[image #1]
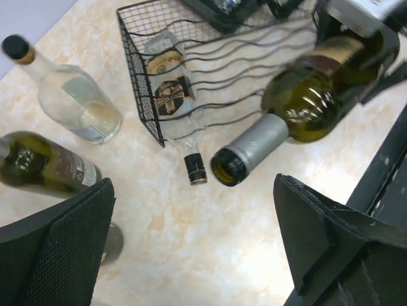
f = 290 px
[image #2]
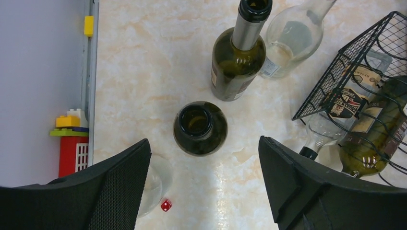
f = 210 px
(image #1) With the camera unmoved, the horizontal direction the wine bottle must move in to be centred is left.
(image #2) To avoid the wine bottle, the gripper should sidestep left.
